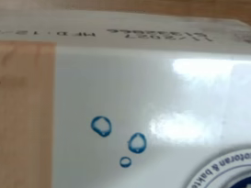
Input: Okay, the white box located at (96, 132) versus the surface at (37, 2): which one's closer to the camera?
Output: The white box located at (96, 132)
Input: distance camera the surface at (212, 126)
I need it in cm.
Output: Around 5.6 cm
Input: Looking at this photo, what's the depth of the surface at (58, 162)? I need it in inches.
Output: Around 2.2 in
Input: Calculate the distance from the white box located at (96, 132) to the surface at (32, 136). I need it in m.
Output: Around 0.011 m
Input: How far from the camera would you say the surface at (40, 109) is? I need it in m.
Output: Around 0.051 m
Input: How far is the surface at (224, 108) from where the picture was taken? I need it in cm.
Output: Around 5.5 cm
